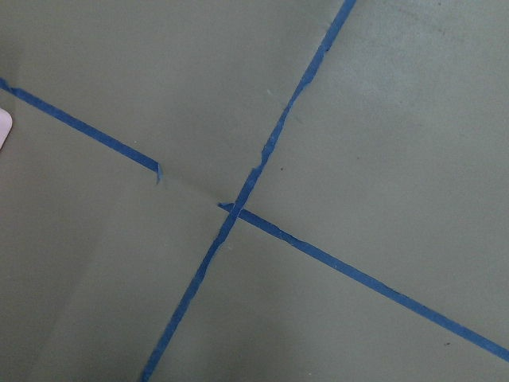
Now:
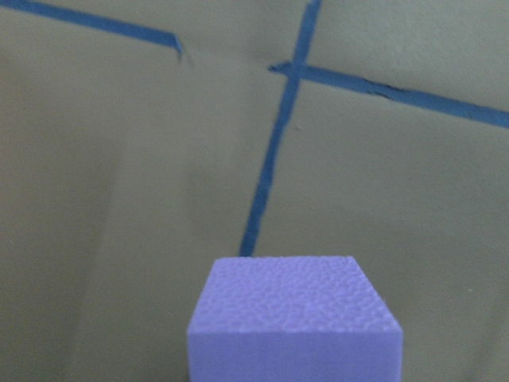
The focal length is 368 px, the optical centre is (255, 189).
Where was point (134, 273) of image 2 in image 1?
[97, 319]
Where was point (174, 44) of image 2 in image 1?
[156, 170]
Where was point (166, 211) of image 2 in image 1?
[128, 283]
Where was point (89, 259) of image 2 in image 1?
[67, 303]
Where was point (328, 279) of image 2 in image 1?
out of view
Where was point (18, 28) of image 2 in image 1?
[43, 125]
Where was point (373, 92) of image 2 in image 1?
[281, 237]
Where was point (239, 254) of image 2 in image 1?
[173, 322]
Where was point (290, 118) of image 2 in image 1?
[225, 240]
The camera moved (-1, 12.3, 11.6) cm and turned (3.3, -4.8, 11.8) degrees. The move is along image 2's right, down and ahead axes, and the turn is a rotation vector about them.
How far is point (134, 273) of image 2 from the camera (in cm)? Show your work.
Same point in image 1: (97, 319)
Lens distortion: small
With the camera's turn undone = (97, 319) rotated by (-3.3, 4.8, -11.8) degrees = (160, 366)
Disparity in y = 366 - 273 = 93 px
Pixels from centre = 366 - 189 = 177 px
Depth = (focal length * move down - pixels from centre * move ahead) / disparity = (368 * 12.3 - 177 * 11.6) / 93 = (4526.4 - 2053.2) / 93 = 2473.2 / 93 = 26.6 cm
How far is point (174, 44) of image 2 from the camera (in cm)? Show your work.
Same point in image 1: (156, 170)
Lens distortion: small
With the camera's turn undone = (156, 170) rotated by (-3.3, 4.8, -11.8) degrees = (189, 208)
Disparity in y = 208 - 44 = 164 px
Pixels from centre = 208 - 189 = 19 px
Depth = (focal length * move down - pixels from centre * move ahead) / disparity = (368 * 12.3 - 19 * 11.6) / 164 = (4526.4 - 220.4) / 164 = 4306 / 164 = 26.3 cm
